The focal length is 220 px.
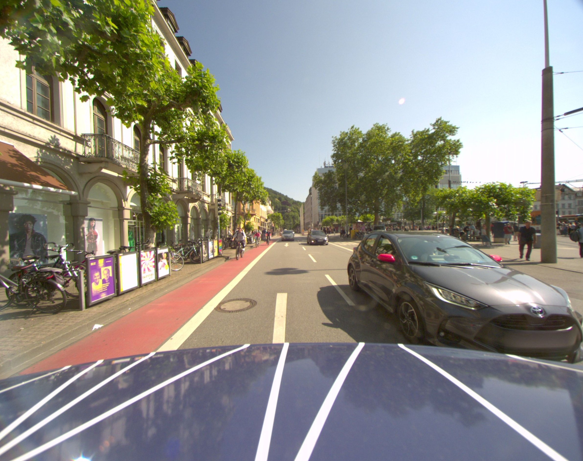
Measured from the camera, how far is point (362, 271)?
4694 mm

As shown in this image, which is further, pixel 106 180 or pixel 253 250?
pixel 253 250

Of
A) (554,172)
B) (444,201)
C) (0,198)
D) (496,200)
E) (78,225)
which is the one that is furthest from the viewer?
(444,201)

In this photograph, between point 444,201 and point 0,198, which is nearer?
point 0,198

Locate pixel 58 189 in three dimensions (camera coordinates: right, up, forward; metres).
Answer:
(-6.70, 1.18, 6.26)

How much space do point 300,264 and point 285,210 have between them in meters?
44.8

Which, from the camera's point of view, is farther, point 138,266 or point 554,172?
point 554,172

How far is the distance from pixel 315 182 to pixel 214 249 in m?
31.8

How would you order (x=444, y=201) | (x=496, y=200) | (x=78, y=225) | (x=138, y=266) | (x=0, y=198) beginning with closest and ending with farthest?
(x=138, y=266)
(x=0, y=198)
(x=78, y=225)
(x=496, y=200)
(x=444, y=201)

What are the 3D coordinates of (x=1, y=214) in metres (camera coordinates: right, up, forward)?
(-8.46, 0.48, 6.33)

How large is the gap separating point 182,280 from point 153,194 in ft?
12.7

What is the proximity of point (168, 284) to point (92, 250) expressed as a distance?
646cm

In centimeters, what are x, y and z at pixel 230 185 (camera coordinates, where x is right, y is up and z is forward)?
(-465, 346, 1699)

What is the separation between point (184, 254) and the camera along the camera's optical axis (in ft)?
36.3

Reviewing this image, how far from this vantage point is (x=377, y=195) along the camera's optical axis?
34.1m

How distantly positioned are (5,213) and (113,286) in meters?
5.01

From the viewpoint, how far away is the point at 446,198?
2210cm

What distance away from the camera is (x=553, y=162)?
9437mm

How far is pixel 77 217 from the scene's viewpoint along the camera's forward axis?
8718mm

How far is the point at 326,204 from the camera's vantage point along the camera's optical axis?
41.7 m

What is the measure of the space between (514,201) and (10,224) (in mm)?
26726

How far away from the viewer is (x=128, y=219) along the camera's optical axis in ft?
37.8

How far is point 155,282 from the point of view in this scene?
6.38 meters
